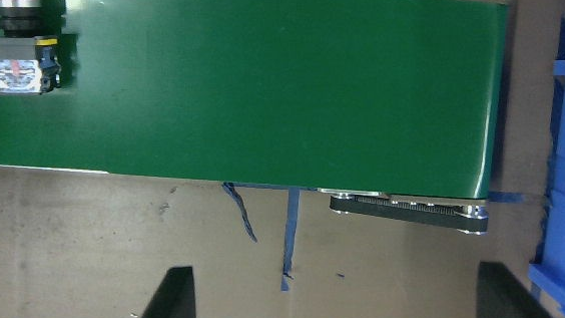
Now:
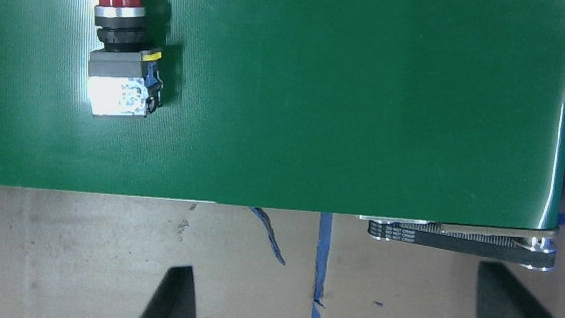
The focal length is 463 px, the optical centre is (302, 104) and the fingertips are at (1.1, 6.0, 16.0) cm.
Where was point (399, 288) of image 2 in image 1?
[358, 260]
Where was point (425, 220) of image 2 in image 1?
[376, 191]
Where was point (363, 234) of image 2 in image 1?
[326, 211]
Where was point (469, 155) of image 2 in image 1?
[412, 135]
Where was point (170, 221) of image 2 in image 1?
[152, 203]
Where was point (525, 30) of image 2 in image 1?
[456, 30]
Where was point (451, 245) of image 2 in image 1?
[402, 217]
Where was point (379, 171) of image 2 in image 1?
[335, 149]
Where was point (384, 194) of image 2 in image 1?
[340, 169]
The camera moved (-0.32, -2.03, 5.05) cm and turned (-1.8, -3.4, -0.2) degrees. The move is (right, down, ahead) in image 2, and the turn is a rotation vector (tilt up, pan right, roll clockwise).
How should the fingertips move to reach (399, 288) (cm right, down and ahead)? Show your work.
In image 1: (358, 260)
Lens distortion: small
With the camera's turn undone = (358, 260) rotated by (1.8, 3.4, 0.2) degrees = (385, 246)
Parallax in y = 246 − 288 = -42 px
Pixels from centre = 246 − 104 = 142 px
Depth = (focal length × move down − pixels from centre × move ahead) ÷ parallax = (463 × (-2.03) − 142 × 5.05) ÷ (-42) = (-939.89 − 717.1) ÷ (-42) = -1656.99 ÷ (-42) = 39.5 cm
Right of the camera = (x − centre x) × depth ÷ focal length = (399 − 302) × 39.5 ÷ 463 = 8.3 cm
Down from the camera = (y − centre y) × depth ÷ focal length = (288 − 104) × 39.5 ÷ 463 = 15.7 cm
From the fingertips = (right, down, depth) − fingertips = (8.3, 15.7, 39.5) − (1.1, 6.0, 16.0) = (7.2, 9.7, 23.5) cm
Between the fingers? no
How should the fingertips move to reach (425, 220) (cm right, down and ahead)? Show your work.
In image 1: (376, 191)
Lens distortion: small
With the camera's turn undone = (376, 191) rotated by (1.8, 3.4, 0.2) degrees = (404, 177)
Parallax in y = 177 − 220 = -43 px
Pixels from centre = 177 − 104 = 73 px
Depth = (focal length × move down − pixels from centre × move ahead) ÷ parallax = (463 × (-2.03) − 73 × 5.05) ÷ (-43) = (-939.89 − 368.65) ÷ (-43) = -1308.54 ÷ (-43) = 30.4 cm
Right of the camera = (x − centre x) × depth ÷ focal length = (425 − 302) × 30.4 ÷ 463 = 8.1 cm
Down from the camera = (y − centre y) × depth ÷ focal length = (220 − 104) × 30.4 ÷ 463 = 7.6 cm
From the fingertips = (right, down, depth) − fingertips = (8.1, 7.6, 30.4) − (1.1, 6.0, 16.0) = (7.0, 1.6, 14.4) cm
Between the fingers? no
